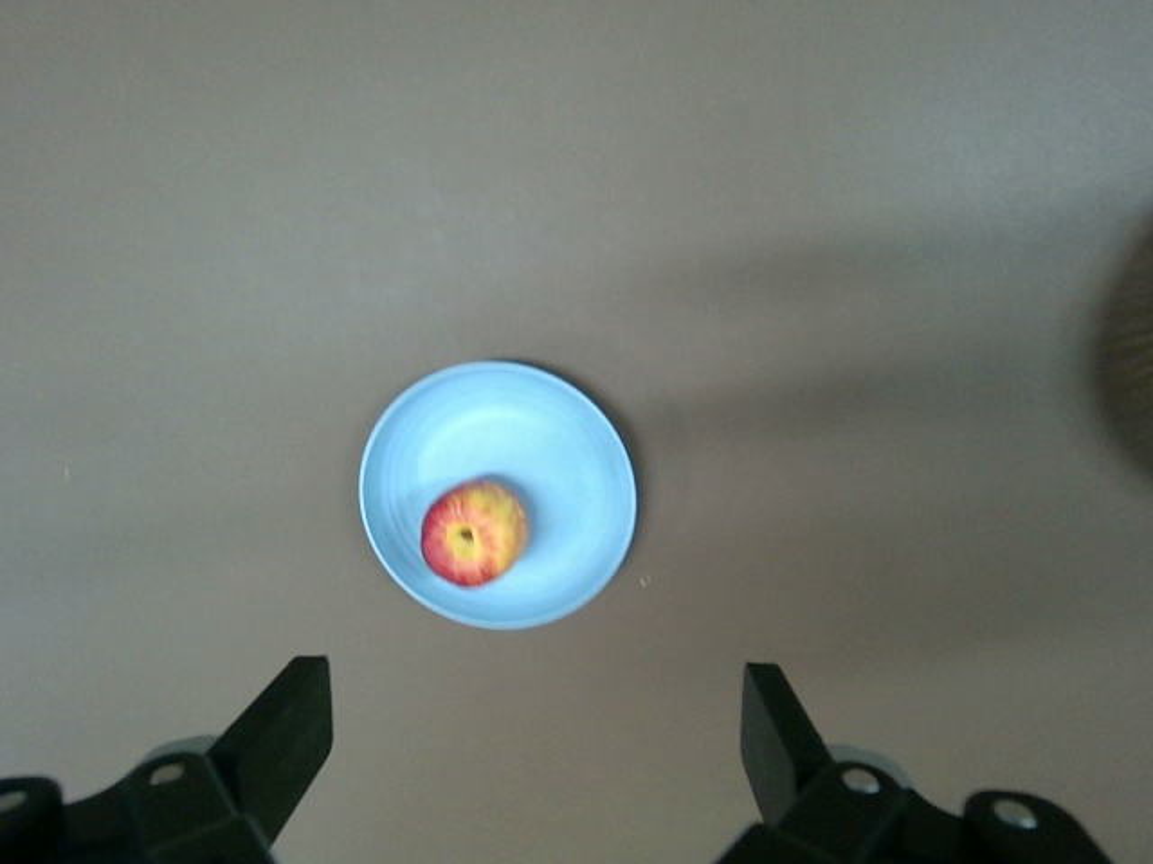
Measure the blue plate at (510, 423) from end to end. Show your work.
Actual size ≈ 19.7 cm
Opposite edges: (361, 495), (635, 495)
Apparent size = 635 - 361 = 274 px
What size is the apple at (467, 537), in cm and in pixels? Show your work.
Actual size ≈ 7.4 cm
Opposite edges: (435, 571), (512, 493)
Apparent size = √((512 - 435)² + (571 - 493)²) = 110 px
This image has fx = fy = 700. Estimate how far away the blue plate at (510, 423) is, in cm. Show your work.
Depth = focal length · actual size / apparent size = 700 · 19.7 / 274 = 50.3 cm
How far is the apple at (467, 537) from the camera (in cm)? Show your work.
Depth = focal length · actual size / apparent size = 700 · 7.4 / 110 = 47.1 cm
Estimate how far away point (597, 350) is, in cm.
49.4
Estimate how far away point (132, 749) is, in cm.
59.6
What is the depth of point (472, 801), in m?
0.590
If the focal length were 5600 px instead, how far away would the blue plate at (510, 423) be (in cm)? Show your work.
Depth = focal length · actual size / apparent size = 5600 · 19.7 / 274 = 402.6 cm
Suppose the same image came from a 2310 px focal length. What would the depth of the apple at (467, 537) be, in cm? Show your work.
Depth = focal length · actual size / apparent size = 2310 · 7.4 / 110 = 155.4 cm
